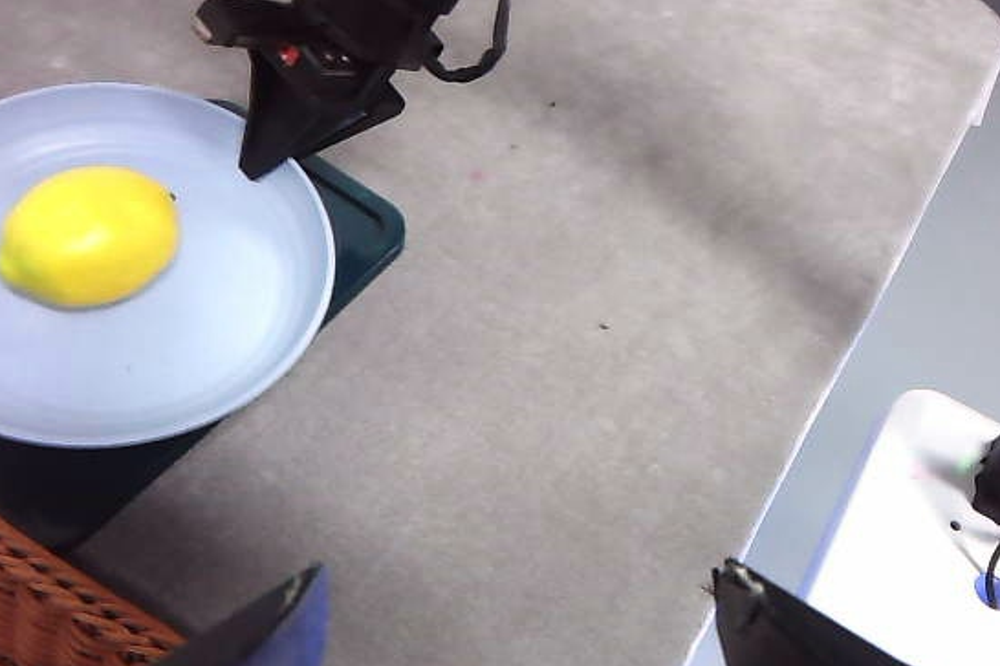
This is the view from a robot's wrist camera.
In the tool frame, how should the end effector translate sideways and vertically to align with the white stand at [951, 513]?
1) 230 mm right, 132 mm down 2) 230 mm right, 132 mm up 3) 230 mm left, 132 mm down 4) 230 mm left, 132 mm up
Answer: 1
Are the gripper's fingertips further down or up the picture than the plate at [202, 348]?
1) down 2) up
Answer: 1
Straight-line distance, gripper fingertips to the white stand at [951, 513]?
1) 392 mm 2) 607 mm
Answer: 1
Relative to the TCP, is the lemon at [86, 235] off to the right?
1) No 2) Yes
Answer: 1
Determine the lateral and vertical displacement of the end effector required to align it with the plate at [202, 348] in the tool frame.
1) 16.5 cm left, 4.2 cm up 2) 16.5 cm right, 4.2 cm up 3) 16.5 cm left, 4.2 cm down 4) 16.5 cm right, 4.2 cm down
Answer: 3
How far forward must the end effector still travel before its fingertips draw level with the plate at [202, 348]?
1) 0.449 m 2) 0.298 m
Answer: 2
